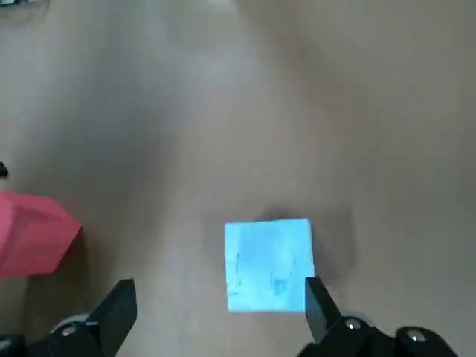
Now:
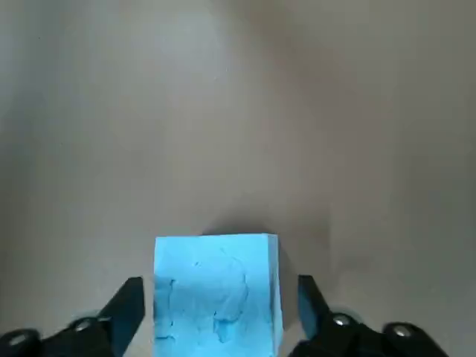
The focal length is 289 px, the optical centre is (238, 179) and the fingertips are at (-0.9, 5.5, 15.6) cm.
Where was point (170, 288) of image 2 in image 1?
[238, 258]
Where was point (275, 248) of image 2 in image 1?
[309, 229]
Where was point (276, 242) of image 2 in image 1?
[310, 224]
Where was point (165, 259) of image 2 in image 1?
[232, 238]
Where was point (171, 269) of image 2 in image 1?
[237, 245]
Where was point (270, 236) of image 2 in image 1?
[307, 218]
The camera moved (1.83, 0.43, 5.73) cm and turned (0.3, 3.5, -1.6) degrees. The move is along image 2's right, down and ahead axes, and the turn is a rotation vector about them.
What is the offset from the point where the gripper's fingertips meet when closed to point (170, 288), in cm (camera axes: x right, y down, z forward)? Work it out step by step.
Match in image 1: (238, 258)
Lens distortion: small
Without the rotation = (238, 258) rotated by (-0.3, -3.5, 1.6) degrees = (218, 260)
Shift in x = 218 - 170 = 48 px
Pixels from centre = 218 - 238 = -20 px
Depth = (focal length * move right - pixels from centre * move ahead) / shift = (289 * 1.83 - (-20) * 5.73) / 48 = (528.87 - (-114.6)) / 48 = 643.47 / 48 = 13.4 cm
Right of the camera = (x - centre x) * depth / focal length = (170 - 238) * 13.4 / 289 = -3.2 cm
Down from the camera = (y - centre y) * depth / focal length = (288 - 179) * 13.4 / 289 = 5.1 cm
From the fingertips = (right, down, depth) - fingertips = (-3.2, 5.1, 13.4) - (-0.9, 5.5, 15.6) = (-2.3, -0.4, -2.2) cm
Is that point where the fingertips would close? maybe
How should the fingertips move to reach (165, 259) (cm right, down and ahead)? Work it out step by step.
Match in image 1: (232, 238)
Lens distortion: small
Without the rotation = (232, 238) rotated by (-0.3, -3.5, 1.6) degrees = (213, 239)
Shift in x = 213 - 165 = 48 px
Pixels from centre = 213 - 238 = -25 px
Depth = (focal length * move right - pixels from centre * move ahead) / shift = (289 * 1.83 - (-25) * 5.73) / 48 = (528.87 - (-143.25)) / 48 = 672.12 / 48 = 14.0 cm
Right of the camera = (x - centre x) * depth / focal length = (165 - 238) * 14.0 / 289 = -3.5 cm
Down from the camera = (y - centre y) * depth / focal length = (259 - 179) * 14.0 / 289 = 3.9 cm
From the fingertips = (right, down, depth) - fingertips = (-3.5, 3.9, 14.0) - (-0.9, 5.5, 15.6) = (-2.6, -1.6, -1.6) cm
Is that point where the fingertips would close? maybe
